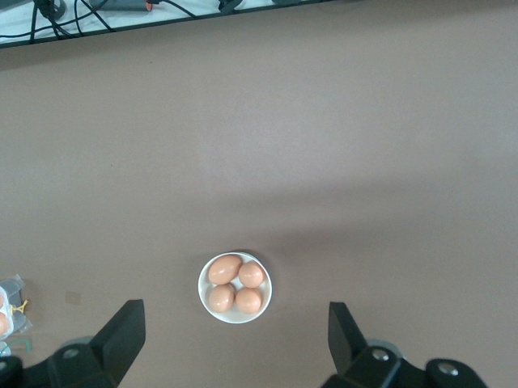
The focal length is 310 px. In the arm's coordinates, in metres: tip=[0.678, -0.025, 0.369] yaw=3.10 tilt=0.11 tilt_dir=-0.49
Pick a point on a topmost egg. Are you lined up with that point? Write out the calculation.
Topmost egg: pixel (223, 270)
Spot straight below the gripper: (273, 215)
Offset right in the picture ≈ -0.079 m
Offset up in the picture ≈ -0.086 m
Picture right, in the arm's axes = (cos(yaw), sin(yaw)) = (cos(3.10), sin(3.10)) = (-0.999, 0.042)
Picture up, in the arm's axes = (-sin(yaw), cos(yaw)) = (-0.042, -0.999)
Move = offset right · picture right + offset up · picture up = -0.079 · (-0.999, 0.042) + (-0.086) · (-0.042, -0.999) = (0.083, 0.083) m
New position = tip + move = (0.678, -0.025) + (0.083, 0.083) = (0.761, 0.058) m
Length of the move = √(0.083² + 0.083²) = 0.117 m
Lined up (within 0.02 m)? 0.117 ≥ 0.02, so no
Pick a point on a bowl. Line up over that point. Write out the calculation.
Bowl: pixel (232, 315)
Spot straight below the gripper: (273, 215)
Offset right in the picture ≈ -0.066 m
Offset up in the picture ≈ -0.163 m
Picture right, in the arm's axes = (cos(yaw), sin(yaw)) = (cos(3.10), sin(3.10)) = (-0.999, 0.042)
Picture up, in the arm's axes = (-sin(yaw), cos(yaw)) = (-0.042, -0.999)
Move = offset right · picture right + offset up · picture up = -0.066 · (-0.999, 0.042) + (-0.163) · (-0.042, -0.999) = (0.073, 0.160) m
New position = tip + move = (0.678, -0.025) + (0.073, 0.160) = (0.751, 0.135) m
Length of the move = √(0.073² + 0.160²) = 0.176 m
Lined up to begin with (within 0.02 m)? 0.176 ≥ 0.02, so no
